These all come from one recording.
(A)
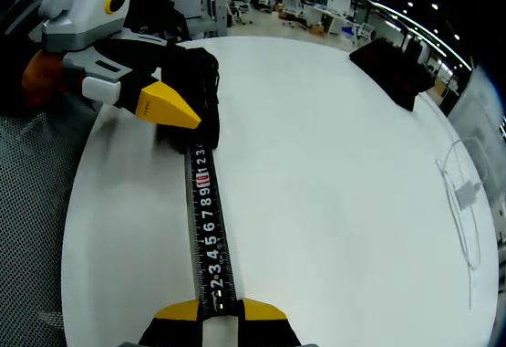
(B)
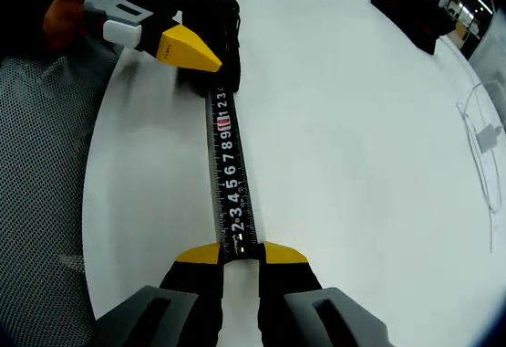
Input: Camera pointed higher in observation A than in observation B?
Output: yes
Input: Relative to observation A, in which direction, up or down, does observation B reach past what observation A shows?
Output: down
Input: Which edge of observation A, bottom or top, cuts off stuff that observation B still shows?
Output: bottom
